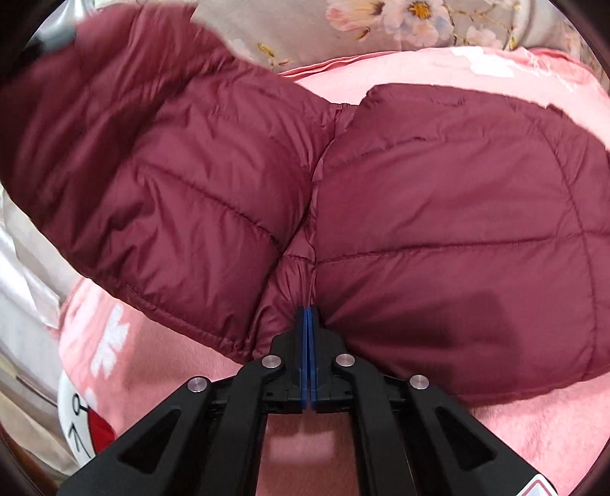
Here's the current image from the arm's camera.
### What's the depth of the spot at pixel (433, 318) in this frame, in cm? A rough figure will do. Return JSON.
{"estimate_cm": 8}

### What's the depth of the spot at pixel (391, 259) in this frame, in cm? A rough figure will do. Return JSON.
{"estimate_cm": 10}

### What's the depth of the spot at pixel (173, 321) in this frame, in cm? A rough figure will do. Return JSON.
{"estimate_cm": 9}

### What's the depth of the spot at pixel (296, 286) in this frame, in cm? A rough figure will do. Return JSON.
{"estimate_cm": 13}

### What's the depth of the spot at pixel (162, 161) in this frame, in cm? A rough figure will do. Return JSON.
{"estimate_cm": 10}

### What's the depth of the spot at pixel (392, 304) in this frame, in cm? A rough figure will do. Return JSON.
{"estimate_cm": 9}

